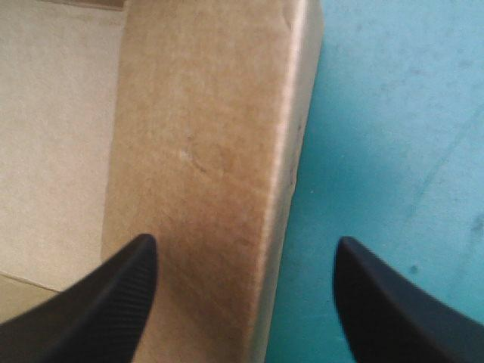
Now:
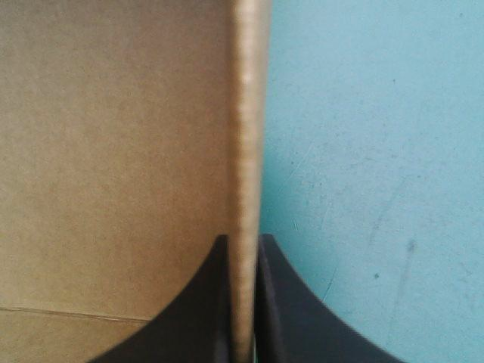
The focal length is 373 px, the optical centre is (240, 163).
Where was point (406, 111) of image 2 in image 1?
out of view
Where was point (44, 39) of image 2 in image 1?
out of view
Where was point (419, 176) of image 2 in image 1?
out of view
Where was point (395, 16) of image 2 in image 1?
out of view
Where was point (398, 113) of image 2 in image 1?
out of view
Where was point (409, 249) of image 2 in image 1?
[475, 230]
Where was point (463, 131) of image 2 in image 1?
out of view
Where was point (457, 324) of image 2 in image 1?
out of view
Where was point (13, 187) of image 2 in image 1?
out of view
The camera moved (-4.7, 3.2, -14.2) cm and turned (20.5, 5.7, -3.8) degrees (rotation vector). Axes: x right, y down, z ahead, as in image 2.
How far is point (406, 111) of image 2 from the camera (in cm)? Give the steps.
Match in image 1: out of view, so can't triangulate
Depth ≈ 33.4 cm
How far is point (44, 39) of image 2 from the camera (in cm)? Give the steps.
Match in image 1: out of view, so can't triangulate
Depth ≈ 15.5 cm
